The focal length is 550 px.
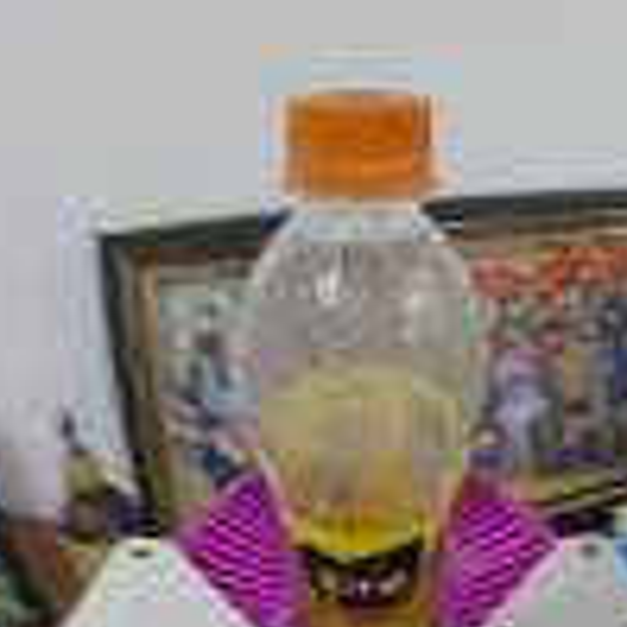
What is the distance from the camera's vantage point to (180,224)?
1.510ft

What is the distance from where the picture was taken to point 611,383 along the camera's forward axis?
501mm

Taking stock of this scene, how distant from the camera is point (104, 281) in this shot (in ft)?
1.536

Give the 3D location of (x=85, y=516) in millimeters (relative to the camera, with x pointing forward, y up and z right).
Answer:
(421, -177, -196)

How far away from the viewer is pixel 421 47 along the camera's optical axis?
48.4cm

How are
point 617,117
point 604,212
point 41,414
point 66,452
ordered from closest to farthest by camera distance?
point 66,452
point 604,212
point 617,117
point 41,414

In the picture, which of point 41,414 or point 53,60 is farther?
point 41,414

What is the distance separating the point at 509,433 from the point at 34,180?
53.5 centimetres

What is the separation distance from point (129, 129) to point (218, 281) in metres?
0.174

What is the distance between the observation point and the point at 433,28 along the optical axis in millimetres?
479

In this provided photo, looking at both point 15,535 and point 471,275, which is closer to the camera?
point 471,275

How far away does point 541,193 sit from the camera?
462mm

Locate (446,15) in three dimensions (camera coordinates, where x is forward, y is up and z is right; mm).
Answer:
(476, 290, 127)

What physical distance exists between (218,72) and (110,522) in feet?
1.370

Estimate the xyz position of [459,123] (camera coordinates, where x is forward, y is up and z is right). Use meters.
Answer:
(0.504, 0.184, 0.141)

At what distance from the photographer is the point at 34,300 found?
0.535m

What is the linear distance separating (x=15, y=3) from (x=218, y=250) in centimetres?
35.7

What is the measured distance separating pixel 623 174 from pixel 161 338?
506 mm

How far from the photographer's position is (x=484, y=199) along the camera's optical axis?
460mm

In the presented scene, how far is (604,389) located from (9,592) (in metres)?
0.599

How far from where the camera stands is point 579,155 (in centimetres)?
51.5

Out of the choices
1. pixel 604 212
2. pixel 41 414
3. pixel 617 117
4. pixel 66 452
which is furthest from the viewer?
pixel 41 414
